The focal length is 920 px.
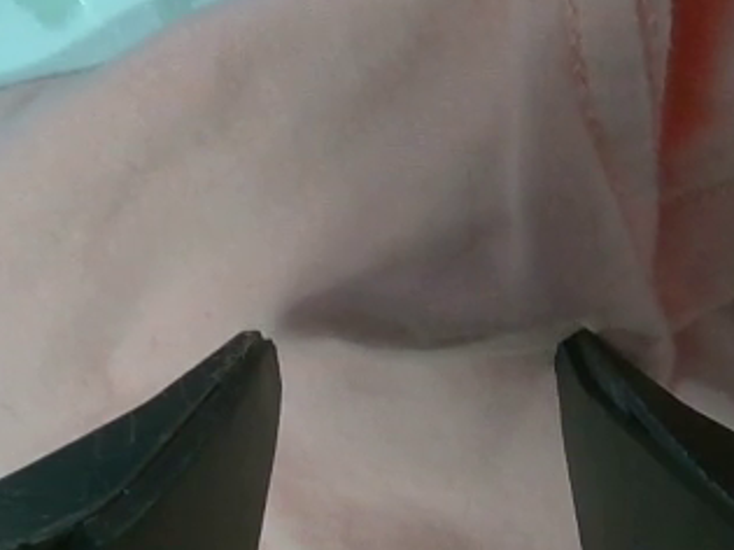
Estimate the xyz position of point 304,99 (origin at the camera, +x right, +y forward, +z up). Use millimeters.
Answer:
(-10, 141, 27)

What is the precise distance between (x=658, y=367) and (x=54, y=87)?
115 millimetres

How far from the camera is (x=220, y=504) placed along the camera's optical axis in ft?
0.361

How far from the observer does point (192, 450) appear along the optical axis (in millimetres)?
98

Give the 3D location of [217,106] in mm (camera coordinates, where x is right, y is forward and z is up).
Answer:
(-24, 148, 27)

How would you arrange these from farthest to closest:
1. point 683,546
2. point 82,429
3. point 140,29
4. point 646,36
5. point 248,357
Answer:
point 82,429
point 140,29
point 248,357
point 646,36
point 683,546

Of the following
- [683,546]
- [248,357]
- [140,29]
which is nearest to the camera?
[683,546]

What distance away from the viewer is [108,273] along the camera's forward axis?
0.179m

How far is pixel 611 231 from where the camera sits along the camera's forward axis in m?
0.127

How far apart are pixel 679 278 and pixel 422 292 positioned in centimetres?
4.1

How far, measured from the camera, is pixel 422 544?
0.177 metres

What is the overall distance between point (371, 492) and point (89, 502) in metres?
0.099

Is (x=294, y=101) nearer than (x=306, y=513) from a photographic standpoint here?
Yes

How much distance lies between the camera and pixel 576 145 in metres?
0.122

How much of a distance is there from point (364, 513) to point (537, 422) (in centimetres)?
4.3

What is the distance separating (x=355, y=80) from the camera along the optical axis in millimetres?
136

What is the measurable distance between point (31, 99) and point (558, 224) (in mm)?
101

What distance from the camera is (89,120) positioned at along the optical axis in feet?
0.524

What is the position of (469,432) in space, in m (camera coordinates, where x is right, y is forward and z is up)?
(0.018, 0.161, -0.027)

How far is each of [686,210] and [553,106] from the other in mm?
24

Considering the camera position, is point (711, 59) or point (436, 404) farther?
point (436, 404)

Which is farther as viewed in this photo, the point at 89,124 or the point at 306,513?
the point at 306,513

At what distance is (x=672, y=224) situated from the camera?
0.127 metres
